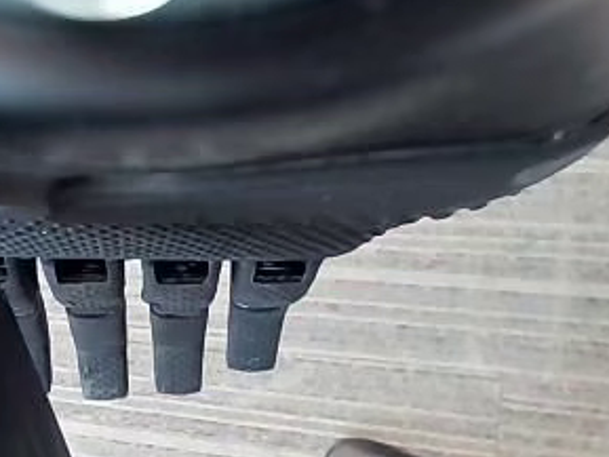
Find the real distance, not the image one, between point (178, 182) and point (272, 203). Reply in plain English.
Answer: I'd say 1.3 cm.
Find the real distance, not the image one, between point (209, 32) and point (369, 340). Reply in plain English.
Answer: I'd say 64.3 cm.
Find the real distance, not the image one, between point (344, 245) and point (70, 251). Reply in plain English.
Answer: I'd say 4.0 cm.
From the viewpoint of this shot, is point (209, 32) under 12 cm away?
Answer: yes
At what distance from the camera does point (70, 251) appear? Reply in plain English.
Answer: 8.6 cm, roughly.
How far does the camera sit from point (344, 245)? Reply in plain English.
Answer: Its depth is about 9.7 cm.
